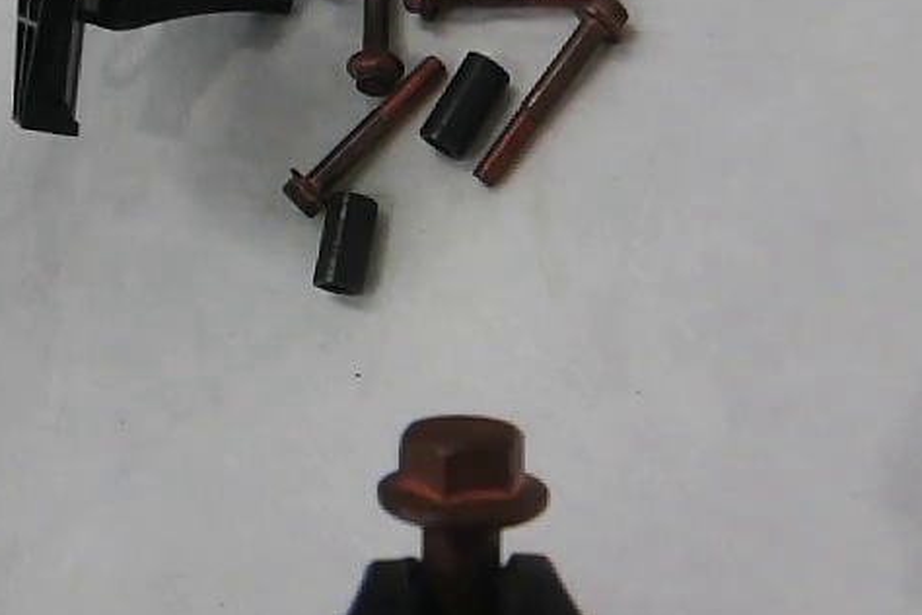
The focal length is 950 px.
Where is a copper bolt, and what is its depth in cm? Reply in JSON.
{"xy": [310, 189], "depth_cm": 34.8}
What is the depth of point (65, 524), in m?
0.367
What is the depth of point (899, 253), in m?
0.290
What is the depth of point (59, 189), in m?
0.405
